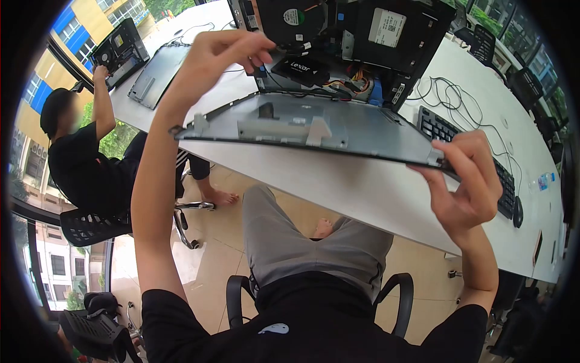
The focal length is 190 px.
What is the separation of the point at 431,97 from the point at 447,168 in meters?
0.392

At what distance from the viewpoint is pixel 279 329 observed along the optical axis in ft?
0.739

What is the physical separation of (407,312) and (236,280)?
538mm

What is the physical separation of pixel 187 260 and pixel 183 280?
0.518ft

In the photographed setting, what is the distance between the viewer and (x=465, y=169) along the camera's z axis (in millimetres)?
105

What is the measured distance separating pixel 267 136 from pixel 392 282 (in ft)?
2.075

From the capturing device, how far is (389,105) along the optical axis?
0.326m

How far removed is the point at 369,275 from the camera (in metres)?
0.448

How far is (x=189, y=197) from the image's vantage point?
105.8 centimetres

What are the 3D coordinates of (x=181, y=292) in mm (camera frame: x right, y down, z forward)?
(-179, 178, 216)

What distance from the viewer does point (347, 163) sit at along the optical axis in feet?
1.079

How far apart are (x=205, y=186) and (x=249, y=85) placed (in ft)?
2.389

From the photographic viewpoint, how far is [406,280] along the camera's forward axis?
424mm

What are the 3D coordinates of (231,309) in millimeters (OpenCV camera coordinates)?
(-182, 380, 425)

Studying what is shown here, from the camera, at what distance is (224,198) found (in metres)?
1.066

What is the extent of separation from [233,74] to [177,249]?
1.185 meters

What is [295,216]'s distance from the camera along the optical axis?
0.979m

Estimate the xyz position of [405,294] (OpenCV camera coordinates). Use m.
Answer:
(0.331, 0.339, 0.398)
